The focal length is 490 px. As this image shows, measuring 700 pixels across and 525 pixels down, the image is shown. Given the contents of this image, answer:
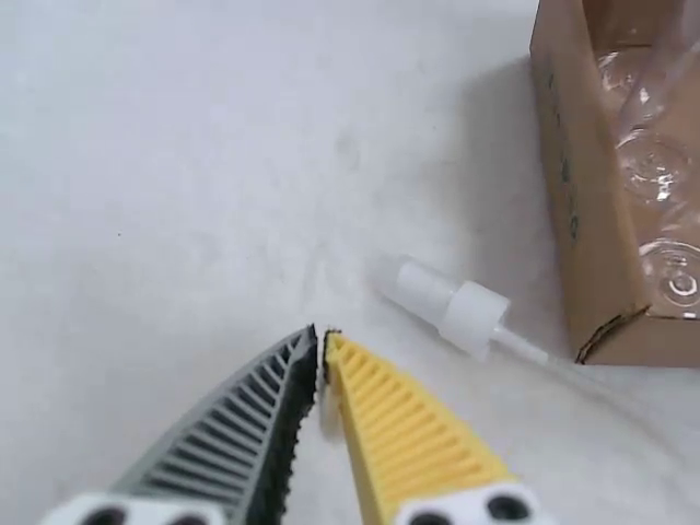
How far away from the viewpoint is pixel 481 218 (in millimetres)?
196

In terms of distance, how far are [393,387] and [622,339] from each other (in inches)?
2.91

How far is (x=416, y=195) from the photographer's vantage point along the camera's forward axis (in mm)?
206

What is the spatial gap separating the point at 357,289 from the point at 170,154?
11.8cm

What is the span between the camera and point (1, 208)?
23.7cm

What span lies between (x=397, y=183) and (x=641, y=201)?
95 millimetres

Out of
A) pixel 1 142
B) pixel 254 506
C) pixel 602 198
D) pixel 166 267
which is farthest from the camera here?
pixel 1 142

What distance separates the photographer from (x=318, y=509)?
0.157 meters

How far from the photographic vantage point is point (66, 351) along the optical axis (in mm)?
195

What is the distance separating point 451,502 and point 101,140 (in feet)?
0.792

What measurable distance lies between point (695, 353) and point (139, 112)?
0.846 ft

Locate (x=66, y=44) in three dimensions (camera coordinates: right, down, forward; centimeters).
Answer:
(-16.7, -13.0, 29.0)

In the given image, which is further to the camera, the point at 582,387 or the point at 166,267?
the point at 166,267

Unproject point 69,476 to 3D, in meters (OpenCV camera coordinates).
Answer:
(-0.098, 0.074, 0.173)

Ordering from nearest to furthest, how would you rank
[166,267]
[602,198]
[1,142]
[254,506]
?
[254,506]
[602,198]
[166,267]
[1,142]

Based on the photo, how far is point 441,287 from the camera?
18.1 cm

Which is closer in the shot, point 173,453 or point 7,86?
point 173,453

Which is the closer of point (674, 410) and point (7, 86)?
point (674, 410)

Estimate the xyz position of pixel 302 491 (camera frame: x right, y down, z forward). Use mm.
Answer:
(-15, 73, 159)

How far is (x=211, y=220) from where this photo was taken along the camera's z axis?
0.703ft

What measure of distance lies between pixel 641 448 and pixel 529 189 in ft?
0.330

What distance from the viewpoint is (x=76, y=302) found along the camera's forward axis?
0.205 metres

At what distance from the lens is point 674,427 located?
0.154 metres
